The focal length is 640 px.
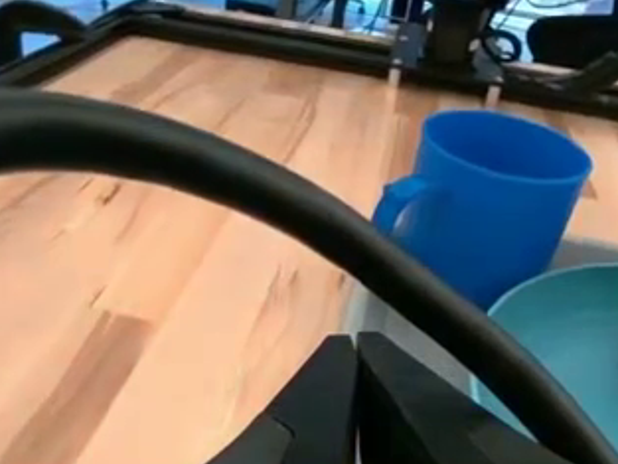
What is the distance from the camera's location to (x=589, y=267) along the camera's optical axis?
1.064ft

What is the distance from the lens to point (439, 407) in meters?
0.075

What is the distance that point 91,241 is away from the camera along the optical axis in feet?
1.231

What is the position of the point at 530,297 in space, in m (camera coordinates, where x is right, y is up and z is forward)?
(0.109, -0.032, 0.316)

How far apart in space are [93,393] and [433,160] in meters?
0.191

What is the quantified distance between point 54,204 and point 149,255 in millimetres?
85

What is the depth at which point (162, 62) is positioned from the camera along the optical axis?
2.226 feet

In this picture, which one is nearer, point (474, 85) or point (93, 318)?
point (93, 318)

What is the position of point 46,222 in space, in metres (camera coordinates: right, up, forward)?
(-0.160, 0.006, 0.388)

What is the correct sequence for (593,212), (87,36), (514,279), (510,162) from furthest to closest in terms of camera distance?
1. (87,36)
2. (593,212)
3. (510,162)
4. (514,279)

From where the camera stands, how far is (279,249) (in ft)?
1.291

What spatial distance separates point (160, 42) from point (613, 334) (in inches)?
23.10

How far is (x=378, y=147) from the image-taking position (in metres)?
0.553

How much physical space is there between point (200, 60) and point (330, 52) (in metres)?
0.145

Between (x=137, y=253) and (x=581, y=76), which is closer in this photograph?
(x=137, y=253)

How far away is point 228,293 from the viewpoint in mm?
350

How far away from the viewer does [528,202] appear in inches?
11.69

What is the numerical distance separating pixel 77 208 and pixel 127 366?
151 millimetres

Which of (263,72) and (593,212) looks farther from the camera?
(263,72)

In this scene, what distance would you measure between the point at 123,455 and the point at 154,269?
12.9 centimetres

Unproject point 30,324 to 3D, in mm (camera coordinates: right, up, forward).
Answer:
(-136, -45, 308)

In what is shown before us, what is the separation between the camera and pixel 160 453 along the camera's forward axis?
254 mm

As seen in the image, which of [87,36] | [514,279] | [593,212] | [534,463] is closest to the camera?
[534,463]
